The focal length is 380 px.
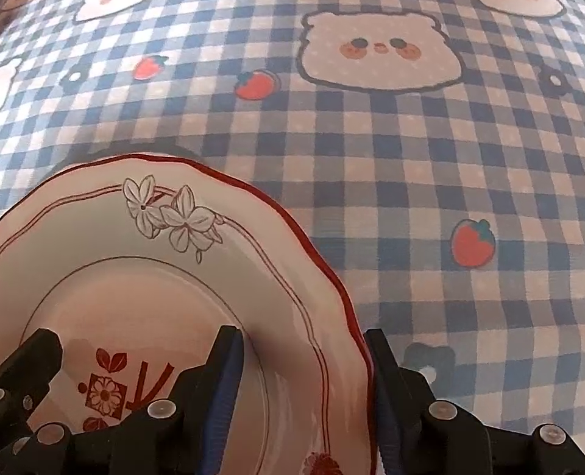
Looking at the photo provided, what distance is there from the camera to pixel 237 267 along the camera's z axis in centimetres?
12.2

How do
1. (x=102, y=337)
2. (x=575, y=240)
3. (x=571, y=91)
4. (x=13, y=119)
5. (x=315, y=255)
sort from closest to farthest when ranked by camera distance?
1. (x=315, y=255)
2. (x=102, y=337)
3. (x=575, y=240)
4. (x=571, y=91)
5. (x=13, y=119)

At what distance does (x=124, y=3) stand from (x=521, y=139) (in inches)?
12.40

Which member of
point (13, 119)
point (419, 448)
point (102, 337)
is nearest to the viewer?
point (419, 448)

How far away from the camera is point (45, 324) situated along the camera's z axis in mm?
136

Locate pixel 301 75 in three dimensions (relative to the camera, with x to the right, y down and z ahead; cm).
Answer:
(0.5, -9.4, 20.3)

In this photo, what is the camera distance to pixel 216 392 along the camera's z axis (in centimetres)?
8.6

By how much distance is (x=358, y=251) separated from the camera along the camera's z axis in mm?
166

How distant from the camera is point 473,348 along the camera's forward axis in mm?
148

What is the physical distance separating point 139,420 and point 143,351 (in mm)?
63

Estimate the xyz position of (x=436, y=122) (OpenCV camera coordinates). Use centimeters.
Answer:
(7.8, -6.3, 18.7)

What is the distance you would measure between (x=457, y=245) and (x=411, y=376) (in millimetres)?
92

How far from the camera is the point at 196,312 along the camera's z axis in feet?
0.433

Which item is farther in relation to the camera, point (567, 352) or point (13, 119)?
point (13, 119)

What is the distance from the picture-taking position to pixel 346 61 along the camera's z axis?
20.5 cm

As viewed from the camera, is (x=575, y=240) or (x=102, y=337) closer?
(x=102, y=337)

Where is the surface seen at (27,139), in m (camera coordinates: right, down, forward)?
(-0.185, -0.069, 0.207)

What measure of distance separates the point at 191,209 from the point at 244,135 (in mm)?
78

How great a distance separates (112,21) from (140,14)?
0.026 m

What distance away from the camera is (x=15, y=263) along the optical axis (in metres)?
0.131

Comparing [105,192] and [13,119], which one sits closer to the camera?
[105,192]

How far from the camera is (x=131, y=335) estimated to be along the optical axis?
13.3 centimetres

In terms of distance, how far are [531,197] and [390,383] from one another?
0.470 feet
